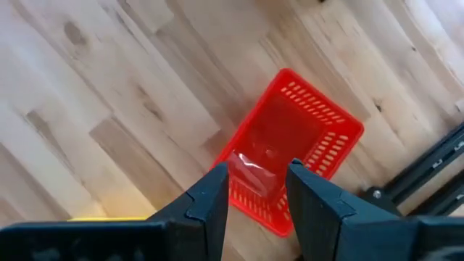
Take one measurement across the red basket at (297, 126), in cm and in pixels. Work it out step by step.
Actual size ≈ 15.1 cm
Opposite edges: (241, 210), (325, 96)
Size in the image = sqrt((325 - 241)^2 + (210 - 96)^2) = 142 px
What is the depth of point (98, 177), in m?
0.30
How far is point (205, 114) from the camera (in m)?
0.30
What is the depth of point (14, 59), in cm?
28.1
